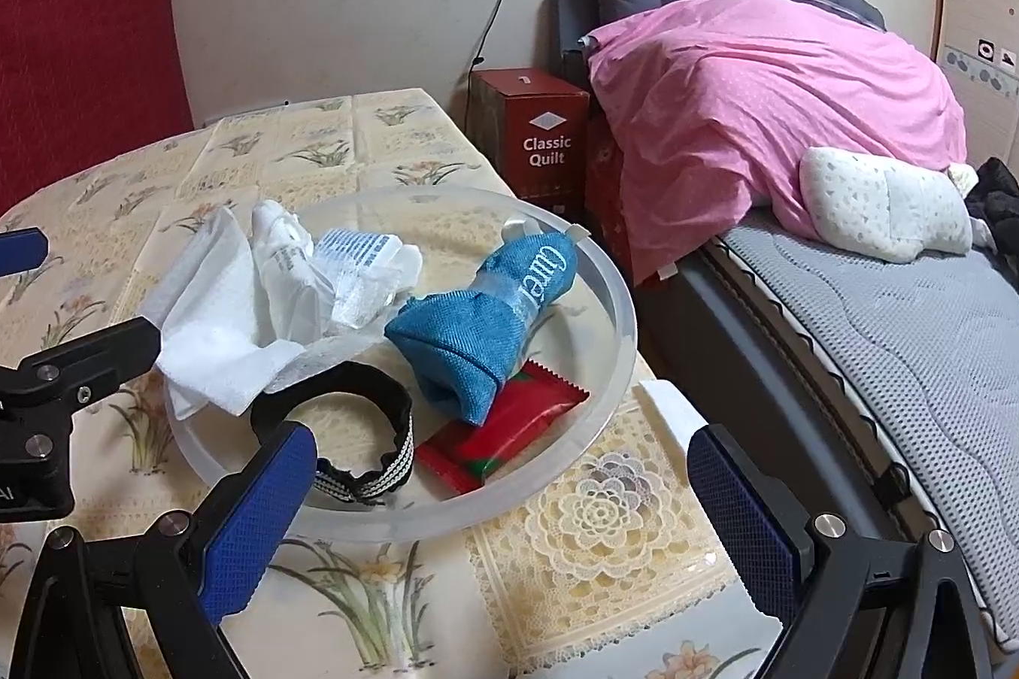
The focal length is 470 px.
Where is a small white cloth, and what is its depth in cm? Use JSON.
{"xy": [274, 310], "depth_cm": 19.0}
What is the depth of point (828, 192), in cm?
80.0
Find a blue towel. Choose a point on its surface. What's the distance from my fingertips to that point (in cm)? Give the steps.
Where the fingertips would meet: at (503, 420), depth ~ 12.9 cm
Blue towel: at (462, 341), depth ~ 17.7 cm
Ahead = object depth - fingertip depth = 17.7 - 12.9 = 4.8 cm
Right of the fingertips ~ -1.5 cm
Down from the fingertips ~ -1.8 cm
Distance = sqrt(ahead**2 + right**2 + down**2) = sqrt(4.8**2 + (-1.5)**2 + (-1.8)**2) = 5.3 cm
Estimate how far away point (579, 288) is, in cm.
26.4
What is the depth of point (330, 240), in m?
0.262
